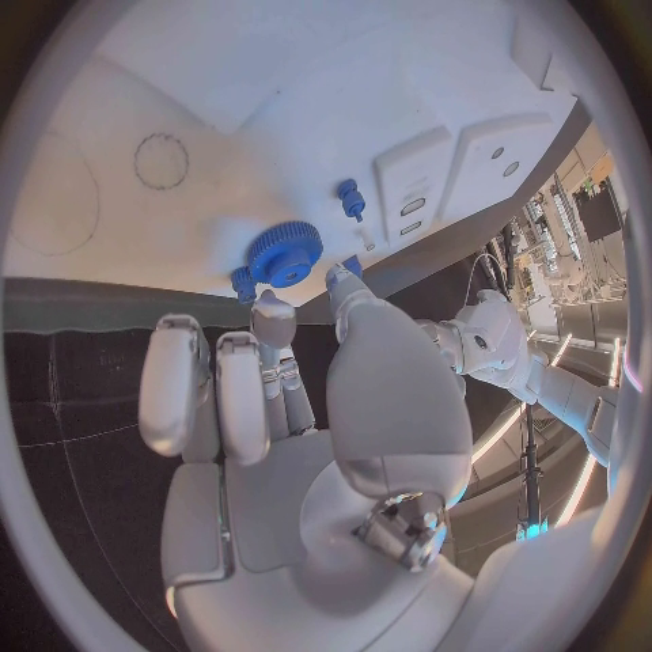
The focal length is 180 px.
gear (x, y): (x=284, y=254)
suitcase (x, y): Can't see any suitcase
